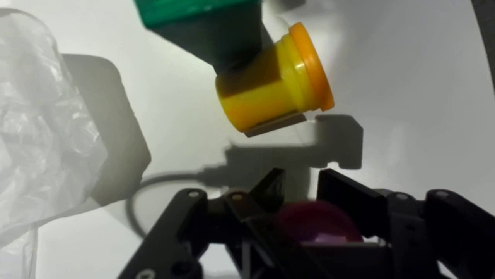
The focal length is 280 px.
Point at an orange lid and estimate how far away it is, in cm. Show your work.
Location: (298, 32)
Edges: (295, 24), (330, 108)
Span in pixels = sqrt((330 - 295)^2 + (108 - 24)^2) = 91 px
True span: about 4.8 cm
Distance from the camera = focal length * true span / span in pixels = 280 * 4.8 / 91 = 14.8 cm
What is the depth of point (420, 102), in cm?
18.6
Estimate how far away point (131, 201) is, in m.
0.206
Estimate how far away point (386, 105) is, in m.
0.188
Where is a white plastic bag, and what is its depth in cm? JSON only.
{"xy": [52, 147], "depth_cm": 15.9}
